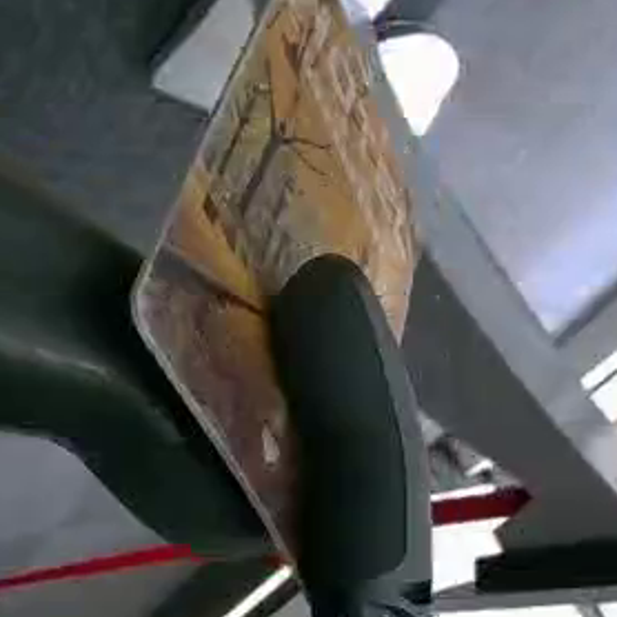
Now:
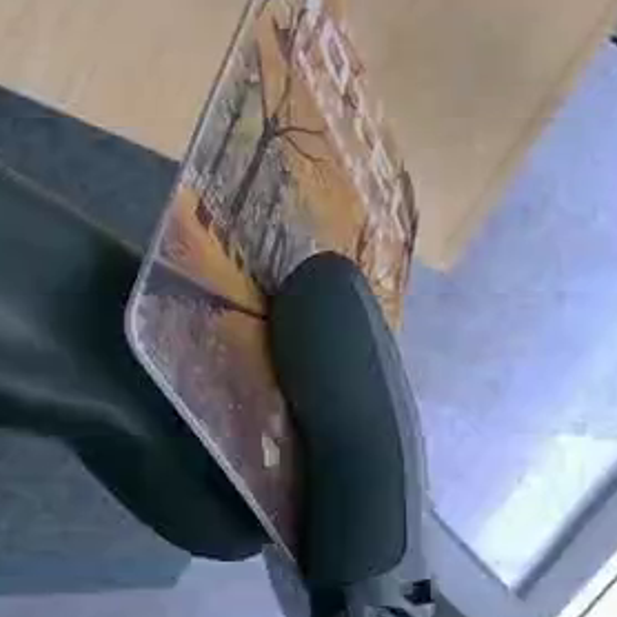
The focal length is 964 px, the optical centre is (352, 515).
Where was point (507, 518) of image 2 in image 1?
[557, 262]
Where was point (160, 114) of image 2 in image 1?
out of view
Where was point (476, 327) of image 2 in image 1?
[562, 43]
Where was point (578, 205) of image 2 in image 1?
out of view
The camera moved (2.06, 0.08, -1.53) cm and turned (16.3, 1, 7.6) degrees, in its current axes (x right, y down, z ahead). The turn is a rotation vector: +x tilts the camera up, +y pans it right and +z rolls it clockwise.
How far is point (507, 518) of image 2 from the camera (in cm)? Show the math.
Same point in image 1: (557, 262)
Lens distortion: small
With the camera's turn undone = (557, 262) rotated by (-16.3, -1, -7.6) degrees = (516, 519)
Shift in x = 516 - 507 = 9 px, too small to triangulate
Depth by eye ≈ 338.7 cm
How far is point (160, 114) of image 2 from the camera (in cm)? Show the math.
Same point in image 1: out of view, so can't triangulate
Depth by eye ≈ 40.9 cm
